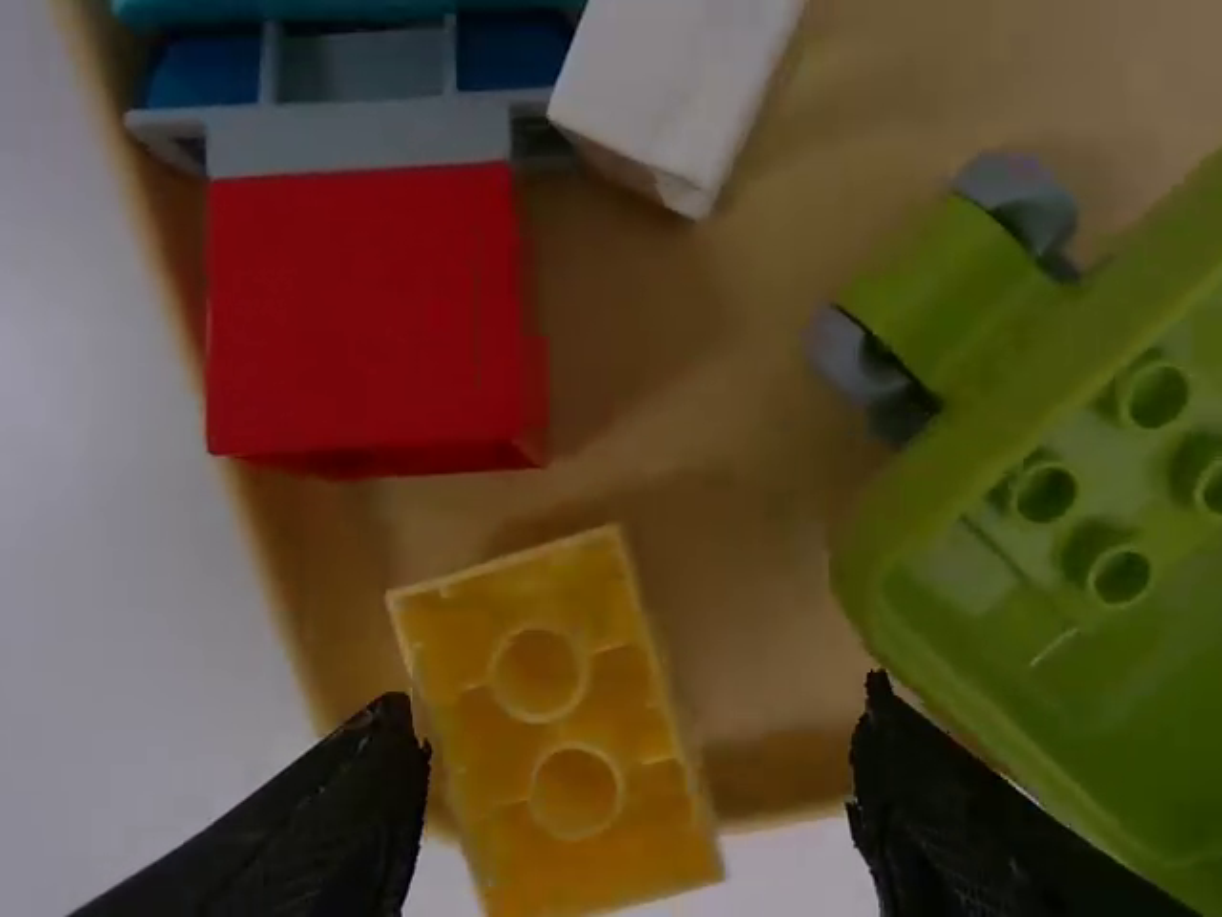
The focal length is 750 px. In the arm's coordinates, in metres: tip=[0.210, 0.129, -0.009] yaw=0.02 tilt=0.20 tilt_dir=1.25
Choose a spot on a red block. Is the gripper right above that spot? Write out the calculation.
Red block: pixel (365, 314)
Going straight down, the gripper lands at: (631, 736)
Offset right in the image ≈ -0.027 m
Offset up in the image ≈ 0.053 m
Image right, in the arm's axes = (cos(yaw), sin(yaw)) = (cos(0.02), sin(0.02)) = (1.000, 0.020)
Image up, in the arm's axes = (-sin(yaw), cos(yaw)) = (-0.020, 1.000)
Move = offset right × image right + offset up × image up = -0.027 × (1.000, 0.020) + 0.053 × (-0.020, 1.000) = (-0.028, 0.052) m
New position = tip + move = (0.210, 0.129) + (-0.028, 0.052) = (0.182, 0.181) m
Length of the move = √((-0.028)² + 0.052²) = 0.059 m
Lined up (within 0.02 m)? 0.059 ≥ 0.02, so no
